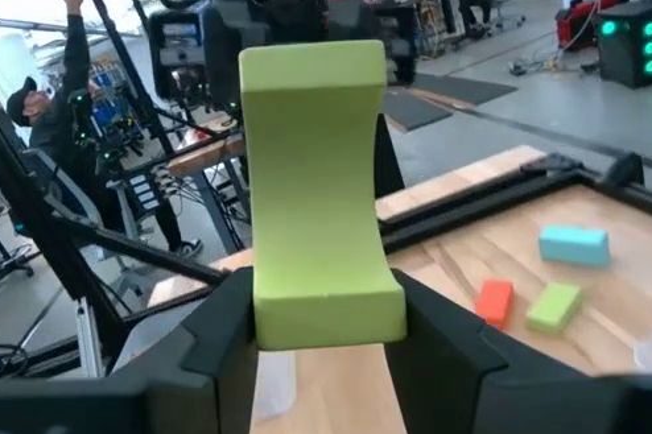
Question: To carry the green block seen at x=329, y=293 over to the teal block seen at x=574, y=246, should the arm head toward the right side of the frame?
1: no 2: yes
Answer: 2

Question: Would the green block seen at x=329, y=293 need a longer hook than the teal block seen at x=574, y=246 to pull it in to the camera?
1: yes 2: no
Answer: 2

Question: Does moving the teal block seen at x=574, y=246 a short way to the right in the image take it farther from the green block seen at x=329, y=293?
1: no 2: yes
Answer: 2

